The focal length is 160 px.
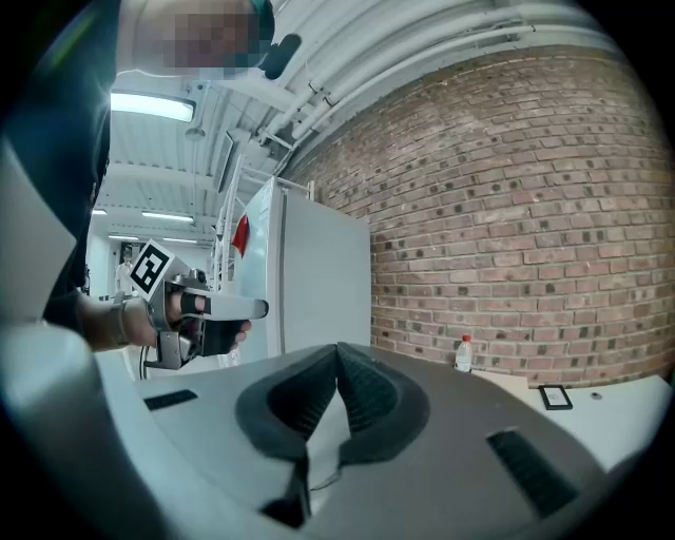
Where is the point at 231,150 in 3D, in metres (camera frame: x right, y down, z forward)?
(-1.170, -1.306, 1.349)

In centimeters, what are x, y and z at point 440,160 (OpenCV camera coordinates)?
(51.9, -53.5, 62.9)

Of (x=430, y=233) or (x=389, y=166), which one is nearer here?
(x=430, y=233)

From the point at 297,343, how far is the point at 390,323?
521 mm

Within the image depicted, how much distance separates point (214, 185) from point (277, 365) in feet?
9.643

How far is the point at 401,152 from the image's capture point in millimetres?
778

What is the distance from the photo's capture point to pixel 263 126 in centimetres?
132.8

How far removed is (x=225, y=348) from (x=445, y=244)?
820 millimetres

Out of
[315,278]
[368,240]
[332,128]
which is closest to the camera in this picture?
[315,278]

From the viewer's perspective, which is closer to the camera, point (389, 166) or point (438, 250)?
point (438, 250)

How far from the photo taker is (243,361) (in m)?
0.643

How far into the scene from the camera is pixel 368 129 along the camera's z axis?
946 millimetres

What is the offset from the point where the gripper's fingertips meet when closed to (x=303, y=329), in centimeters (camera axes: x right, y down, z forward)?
(-10.8, 16.1, 41.6)

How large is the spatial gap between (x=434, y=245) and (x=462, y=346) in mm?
456

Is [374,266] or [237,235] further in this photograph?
[374,266]

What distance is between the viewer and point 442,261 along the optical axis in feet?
2.102

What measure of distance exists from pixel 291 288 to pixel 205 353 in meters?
0.328

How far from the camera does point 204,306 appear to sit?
0.535 ft

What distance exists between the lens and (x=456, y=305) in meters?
0.588

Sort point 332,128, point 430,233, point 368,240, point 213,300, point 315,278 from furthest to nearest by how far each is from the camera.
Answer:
point 332,128
point 368,240
point 430,233
point 315,278
point 213,300

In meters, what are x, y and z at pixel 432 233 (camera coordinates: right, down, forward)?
(0.450, -0.159, 0.674)

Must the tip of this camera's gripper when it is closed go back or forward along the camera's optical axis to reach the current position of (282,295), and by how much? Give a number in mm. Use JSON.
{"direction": "forward", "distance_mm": 369}

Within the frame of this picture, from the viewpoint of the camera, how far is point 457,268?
0.594 metres

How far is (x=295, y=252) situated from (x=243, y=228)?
26.8cm

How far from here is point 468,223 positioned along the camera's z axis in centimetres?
55.9

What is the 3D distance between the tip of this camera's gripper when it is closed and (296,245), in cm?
45.7

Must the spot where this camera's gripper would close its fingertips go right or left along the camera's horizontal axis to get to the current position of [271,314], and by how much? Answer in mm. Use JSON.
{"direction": "left", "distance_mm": 184}
